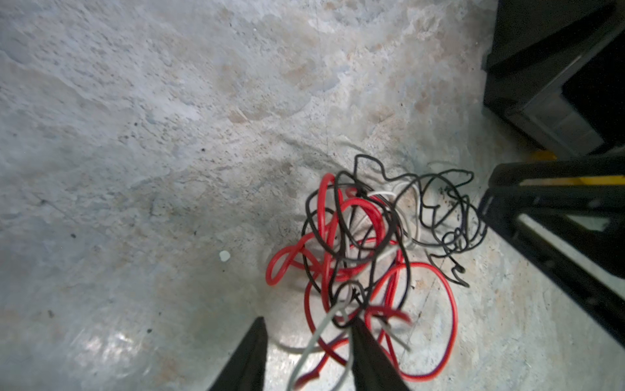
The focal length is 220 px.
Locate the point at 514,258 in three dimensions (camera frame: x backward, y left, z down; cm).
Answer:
(-20.3, -19.2, 5.0)

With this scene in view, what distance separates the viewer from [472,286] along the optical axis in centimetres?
17.8

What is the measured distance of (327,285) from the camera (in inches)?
4.28

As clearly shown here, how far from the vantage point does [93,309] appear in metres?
0.09

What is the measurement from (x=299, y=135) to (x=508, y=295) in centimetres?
22.9

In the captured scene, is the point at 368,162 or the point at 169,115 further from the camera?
the point at 368,162

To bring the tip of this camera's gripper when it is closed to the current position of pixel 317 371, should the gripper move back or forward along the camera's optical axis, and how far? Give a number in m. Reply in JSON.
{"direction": "forward", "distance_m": 0.027}

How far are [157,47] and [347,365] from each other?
0.17 meters

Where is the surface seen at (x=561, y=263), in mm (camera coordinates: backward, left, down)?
(-87, -101, 23)

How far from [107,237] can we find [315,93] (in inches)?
4.76

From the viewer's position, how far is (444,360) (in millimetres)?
161

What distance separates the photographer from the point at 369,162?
0.14 meters

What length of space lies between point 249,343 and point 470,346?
0.19m

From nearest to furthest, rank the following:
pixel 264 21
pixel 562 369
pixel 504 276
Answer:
pixel 264 21, pixel 504 276, pixel 562 369

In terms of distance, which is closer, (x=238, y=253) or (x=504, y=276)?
(x=238, y=253)

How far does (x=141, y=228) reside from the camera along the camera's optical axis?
95 millimetres

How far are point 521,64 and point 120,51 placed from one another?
0.26m

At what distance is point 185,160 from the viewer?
103 mm

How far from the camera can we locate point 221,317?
0.11 m

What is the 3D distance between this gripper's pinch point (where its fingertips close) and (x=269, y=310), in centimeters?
2.8

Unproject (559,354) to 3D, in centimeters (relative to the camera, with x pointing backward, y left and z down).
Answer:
(-22.7, -26.1, 14.9)

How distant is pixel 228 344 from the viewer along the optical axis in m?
0.11

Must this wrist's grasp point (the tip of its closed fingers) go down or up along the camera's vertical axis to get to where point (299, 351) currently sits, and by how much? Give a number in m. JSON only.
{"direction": "down", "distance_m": 0.026}

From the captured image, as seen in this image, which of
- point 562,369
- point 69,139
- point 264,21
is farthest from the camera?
point 562,369

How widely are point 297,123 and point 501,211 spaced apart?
10.8 centimetres

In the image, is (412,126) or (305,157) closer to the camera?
(305,157)

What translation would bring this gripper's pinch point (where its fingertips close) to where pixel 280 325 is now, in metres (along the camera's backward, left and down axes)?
(-0.022, 0.014, 0.011)
